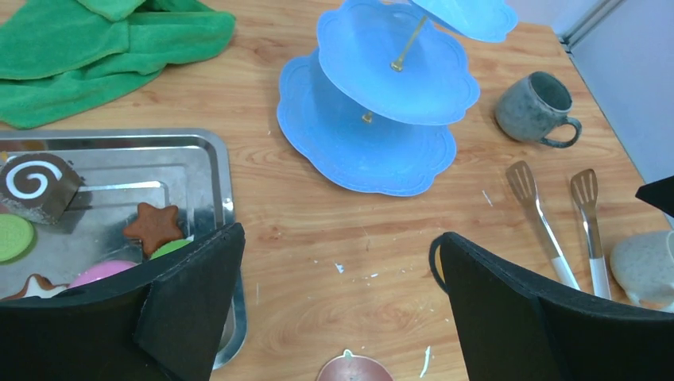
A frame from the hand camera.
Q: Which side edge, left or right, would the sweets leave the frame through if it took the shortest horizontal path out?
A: Left
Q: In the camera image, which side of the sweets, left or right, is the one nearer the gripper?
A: Right
